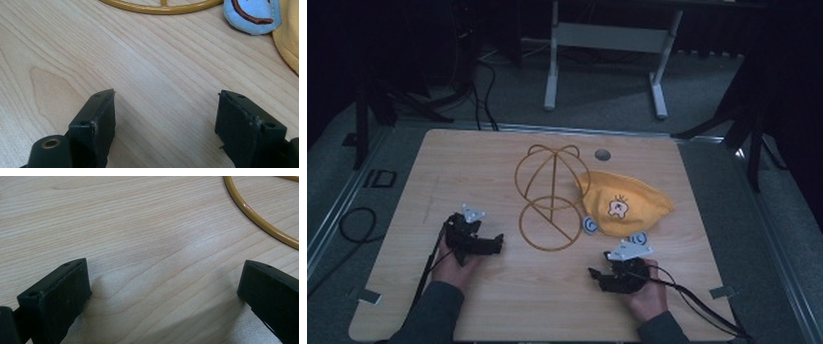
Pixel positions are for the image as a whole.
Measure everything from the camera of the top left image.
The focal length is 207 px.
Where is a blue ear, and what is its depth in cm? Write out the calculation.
Position in the image: (253, 8)
Edges: (224, 9), (279, 9)
Size in the image = 279 - 224 = 55 px
Real size ≈ 3.4 cm
Distance = focal length × real size / size in the image = 207 × 3.4 / 55 = 12.8 cm
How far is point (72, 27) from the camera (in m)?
0.144
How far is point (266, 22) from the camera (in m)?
0.132
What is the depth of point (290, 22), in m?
0.119
